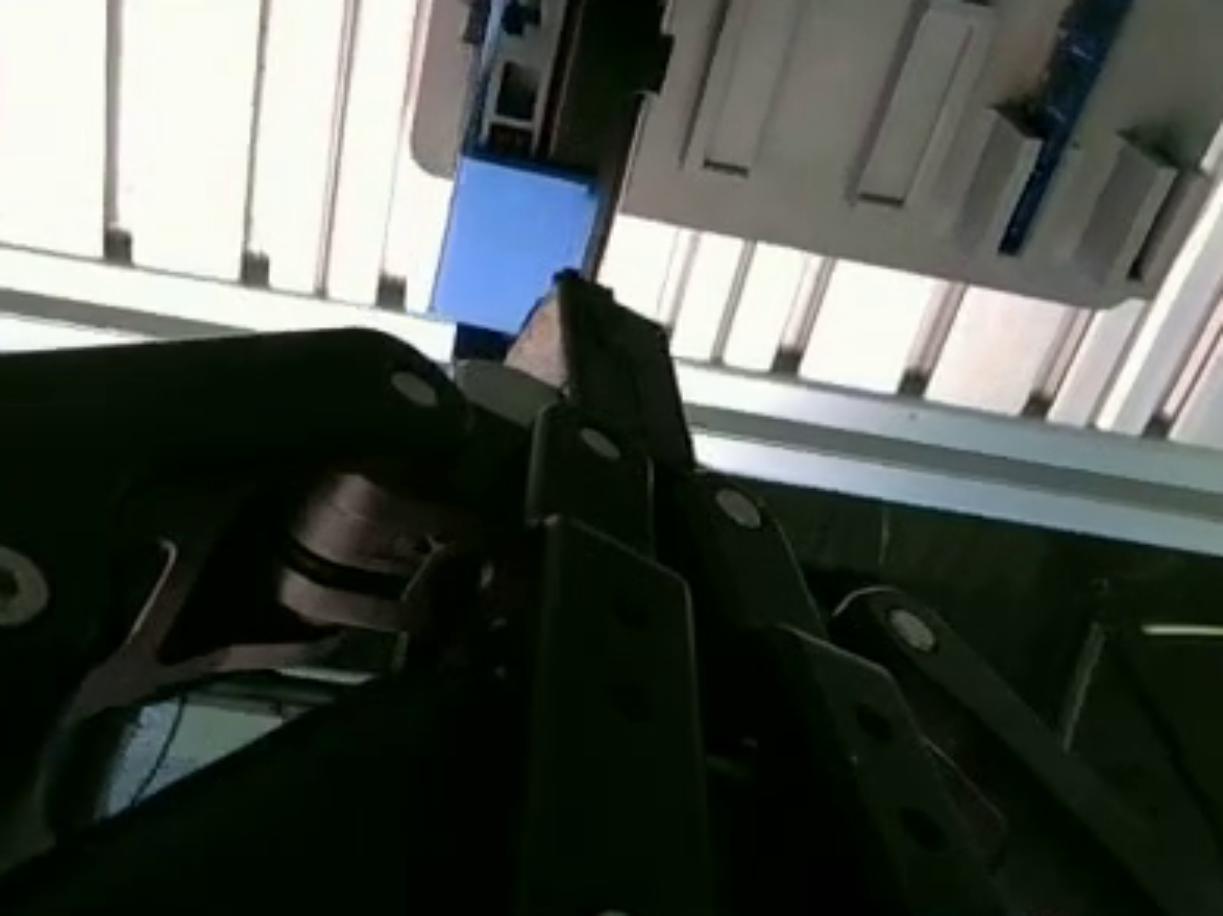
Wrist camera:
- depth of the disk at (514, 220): 18 cm
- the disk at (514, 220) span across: 2 cm
